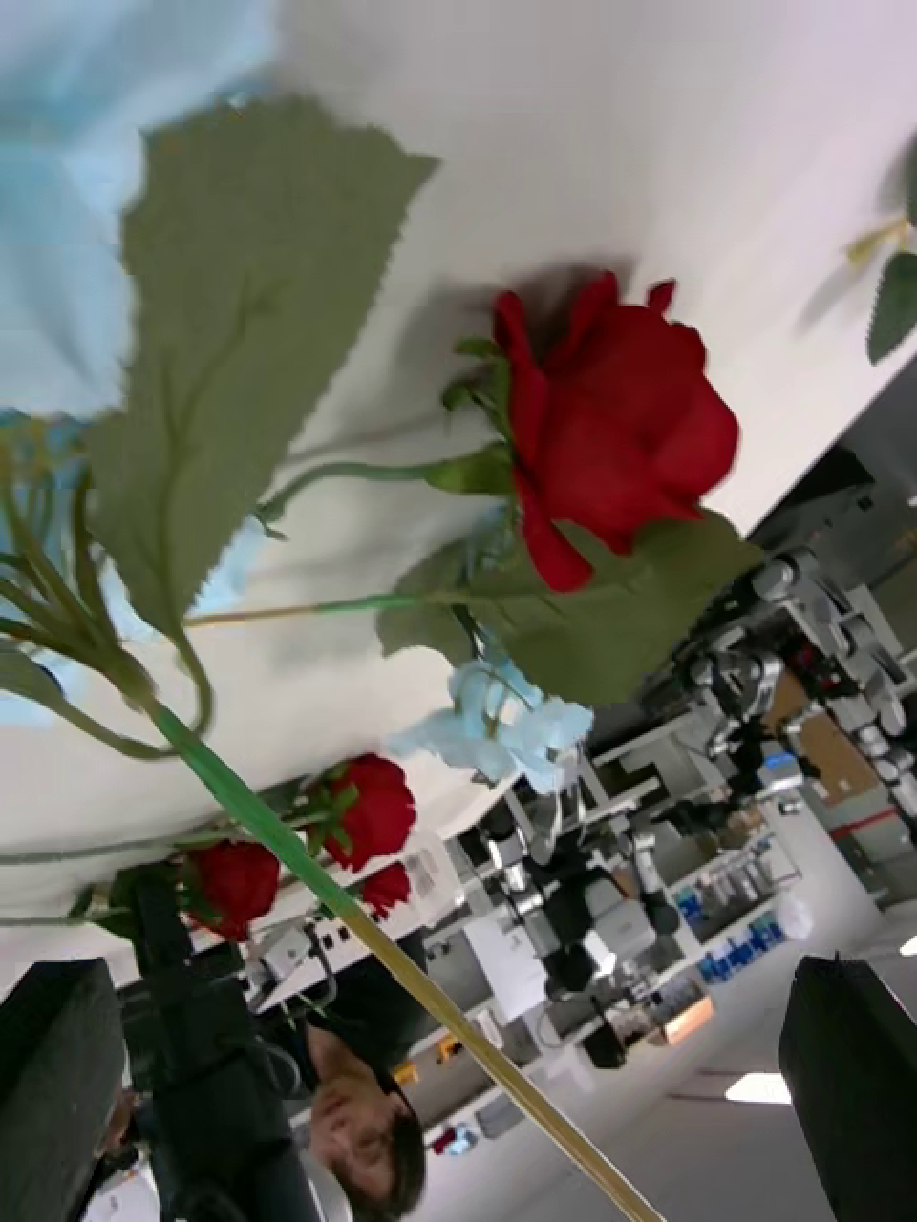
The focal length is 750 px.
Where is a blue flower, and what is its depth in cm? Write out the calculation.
Location: (495, 718)
Edges: (453, 704), (562, 779)
Size in the image = sqrt((562 - 453)**2 + (779 - 704)**2) = 132 px
True size ~ 5.9 cm
Distance from the camera = focal length * true size / size in the image = 750 * 5.9 / 132 = 33.5 cm
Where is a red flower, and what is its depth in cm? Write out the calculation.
Location: (619, 422)
Edges: (600, 276), (638, 529)
Size in the image = sqrt((638 - 600)**2 + (529 - 276)**2) = 256 px
True size ~ 7.7 cm
Distance from the camera = focal length * true size / size in the image = 750 * 7.7 / 256 = 22.6 cm
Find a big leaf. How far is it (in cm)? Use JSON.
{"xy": [249, 316], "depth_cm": 14.5}
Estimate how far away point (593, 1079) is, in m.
5.587
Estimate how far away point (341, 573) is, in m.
0.317
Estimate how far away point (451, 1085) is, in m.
5.292
